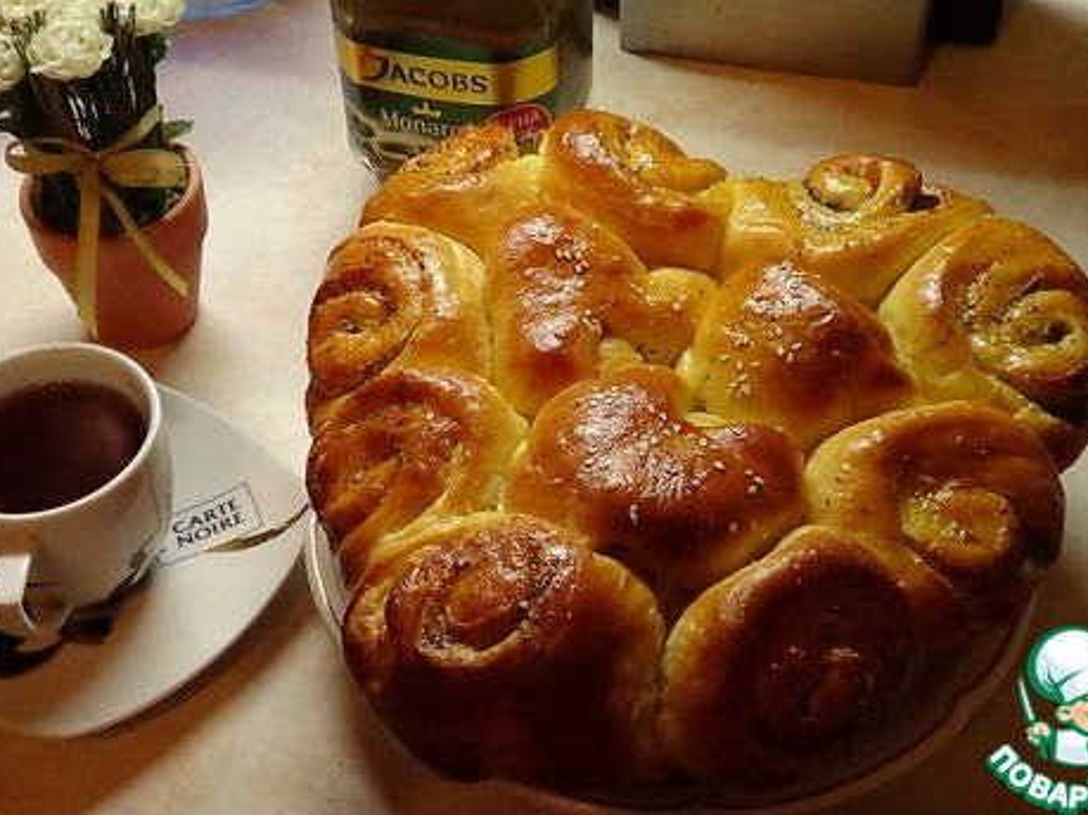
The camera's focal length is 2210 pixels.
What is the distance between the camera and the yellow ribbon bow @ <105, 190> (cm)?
~76.1 cm.
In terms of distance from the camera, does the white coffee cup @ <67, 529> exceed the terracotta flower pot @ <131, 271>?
No.
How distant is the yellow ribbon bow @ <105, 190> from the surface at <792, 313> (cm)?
~24.9 cm.
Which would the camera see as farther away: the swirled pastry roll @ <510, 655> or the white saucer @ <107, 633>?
The white saucer.
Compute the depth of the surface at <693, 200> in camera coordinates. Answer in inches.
~27.8 in.
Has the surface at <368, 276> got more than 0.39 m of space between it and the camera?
Yes.
